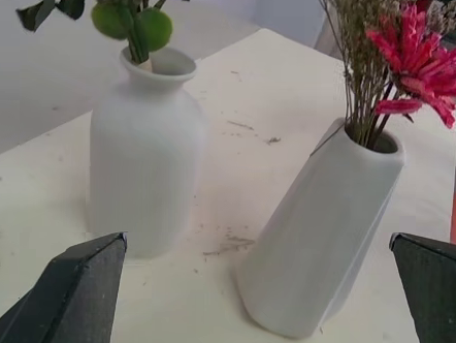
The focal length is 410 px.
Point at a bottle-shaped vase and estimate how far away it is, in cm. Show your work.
Position in the image: (145, 149)
Edge pixels: (90, 149), (201, 153)
Size in the image = √((201 - 90)² + (153 - 149)²) = 111 px
Physical size ≈ 7.0 cm
Depth = focal length · physical size / size in the image = 410 · 7.0 / 111 = 25.9 cm
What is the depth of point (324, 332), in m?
0.290
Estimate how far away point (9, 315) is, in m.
0.065
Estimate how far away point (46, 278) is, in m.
0.073
